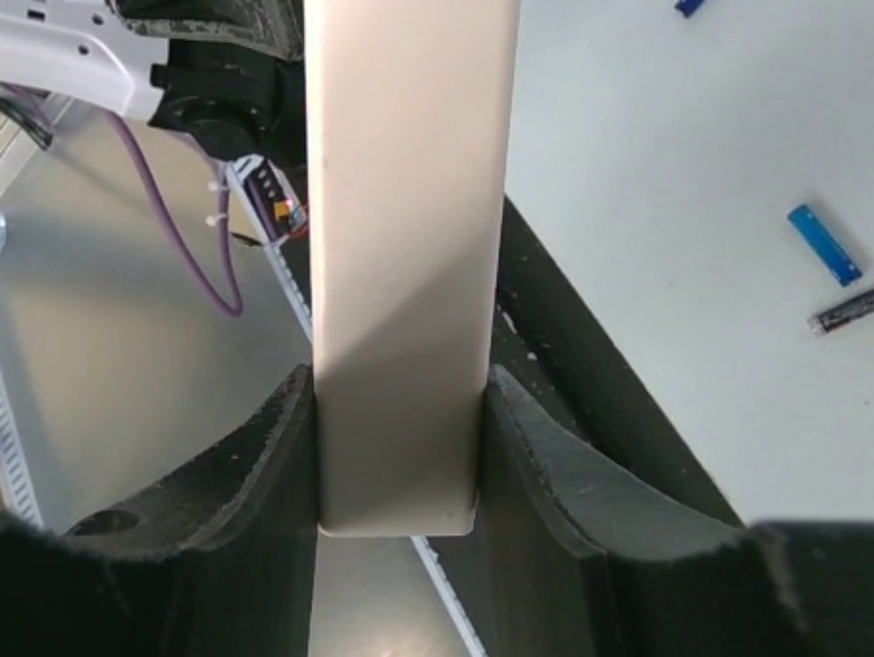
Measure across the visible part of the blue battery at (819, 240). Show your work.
Real size: about 4.3 cm
Opposite edges: (794, 208), (852, 280)
Apparent size = sqrt((852 - 794)^2 + (280 - 208)^2) = 92 px
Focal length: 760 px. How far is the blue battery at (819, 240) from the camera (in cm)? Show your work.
Distance = focal length * real size / apparent size = 760 * 4.3 / 92 = 35.5 cm
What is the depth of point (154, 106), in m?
0.41
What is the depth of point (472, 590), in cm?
43.1
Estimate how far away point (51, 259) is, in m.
0.72
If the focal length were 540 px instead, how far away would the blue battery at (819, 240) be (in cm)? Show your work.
Distance = focal length * real size / apparent size = 540 * 4.3 / 92 = 25.2 cm
